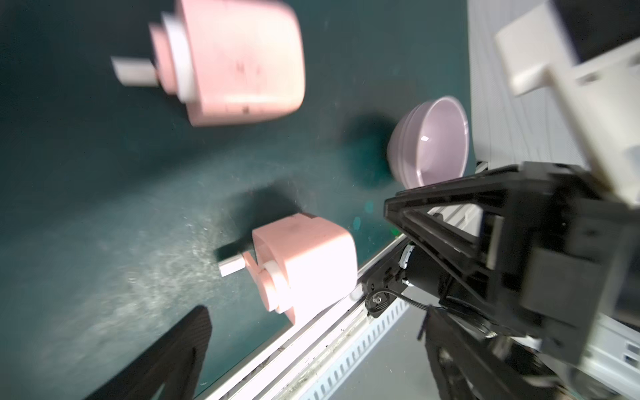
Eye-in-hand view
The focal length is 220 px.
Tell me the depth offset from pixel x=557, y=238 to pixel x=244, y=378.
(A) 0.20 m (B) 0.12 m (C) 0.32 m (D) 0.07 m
(B) 0.12 m
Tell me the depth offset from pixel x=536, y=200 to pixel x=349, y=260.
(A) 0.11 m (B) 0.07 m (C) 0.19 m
(B) 0.07 m
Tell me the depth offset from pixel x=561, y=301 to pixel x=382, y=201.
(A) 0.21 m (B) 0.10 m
(A) 0.21 m
